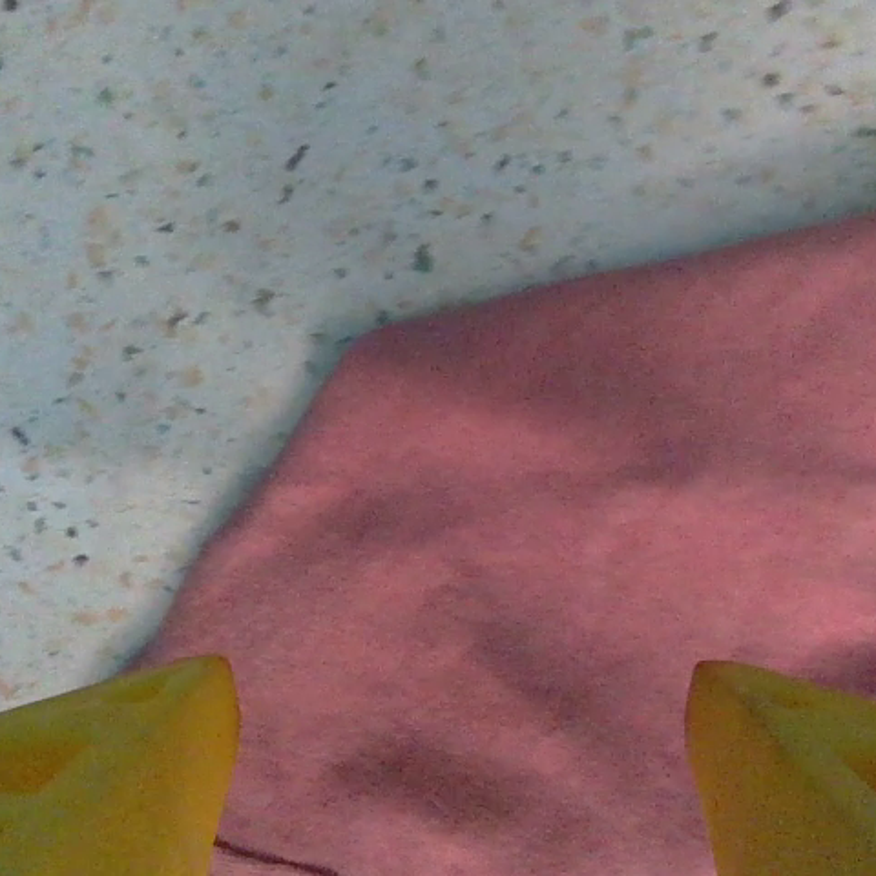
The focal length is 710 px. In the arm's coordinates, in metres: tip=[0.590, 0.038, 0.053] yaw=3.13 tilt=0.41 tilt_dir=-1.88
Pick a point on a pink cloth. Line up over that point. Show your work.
Pink cloth: pixel (550, 497)
Where the gripper would land: (437, 615)
Gap right in the picture ~ 0.020 m
Gap up in the picture ~ 0.021 m
Picture right, in the arm's axes = (cos(yaw), sin(yaw)) = (cos(3.13), sin(3.13)) = (-1.000, 0.012)
Picture up, in the arm's axes = (-sin(yaw), cos(yaw)) = (-0.012, -1.000)
Move = gap right * picture right + gap up * picture up = 0.020 * (-1.000, 0.012) + 0.021 * (-0.012, -1.000) = (-0.020, -0.021) m
New position = tip + move = (0.590, 0.038) + (-0.020, -0.021) = (0.570, 0.017) m
Distance to move = sqrt((-0.020)**2 + (-0.021)**2) = 0.029 m
Already lined up (within 0.02 m)? 0.029 >= 0.02, so no
